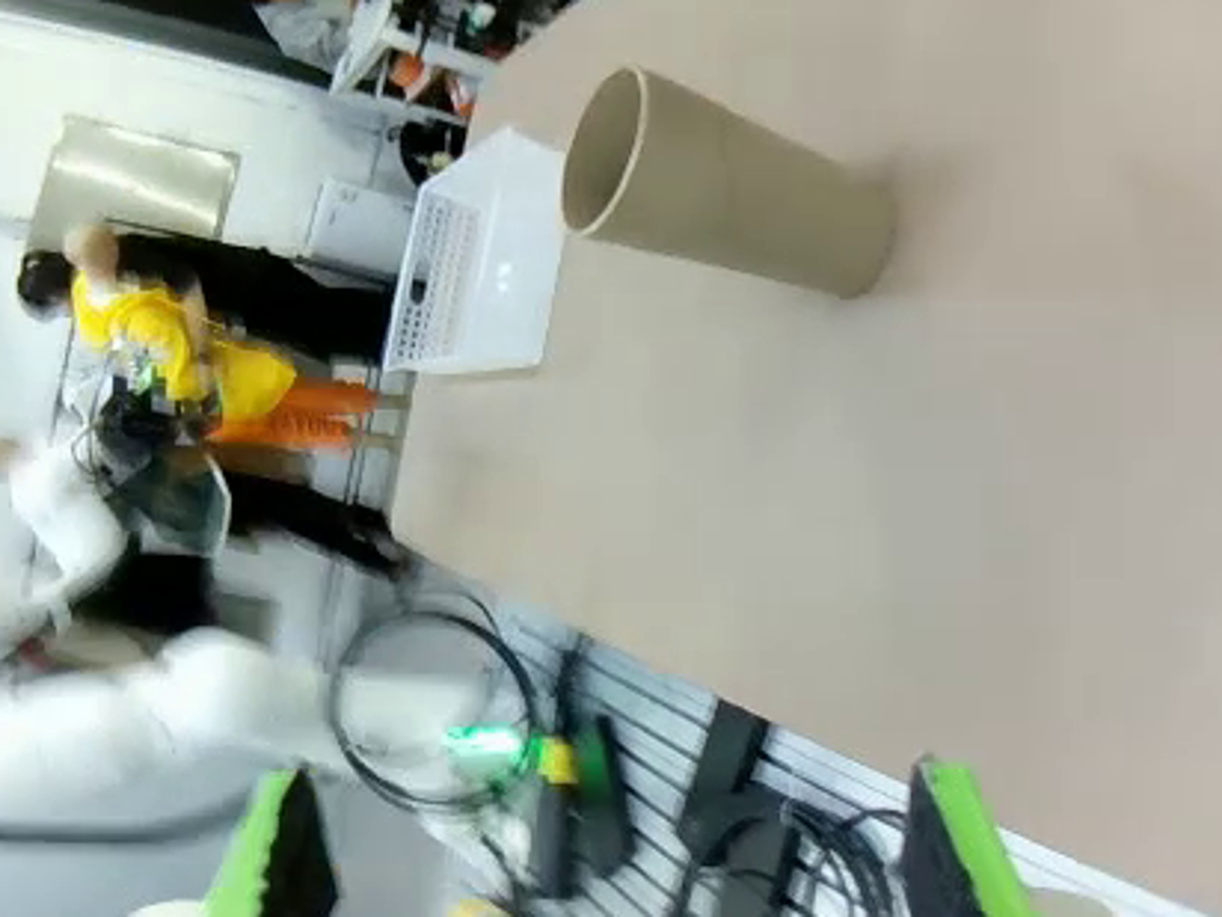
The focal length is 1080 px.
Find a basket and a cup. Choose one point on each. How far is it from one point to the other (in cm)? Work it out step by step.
Basket: at (479, 259), depth ≈ 111.3 cm
Cup: at (719, 203), depth ≈ 48.3 cm
Gap across the image ≈ 21.2 cm
Depth gap = 111.3 - 48.3 = 63.0 cm
Straight-line distance = √(gap across the image² + depth gap²) = √(21.2² + 63.0²) = 66.5 cm
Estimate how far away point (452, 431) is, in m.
1.11
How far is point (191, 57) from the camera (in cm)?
395.0
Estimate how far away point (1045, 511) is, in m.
0.41
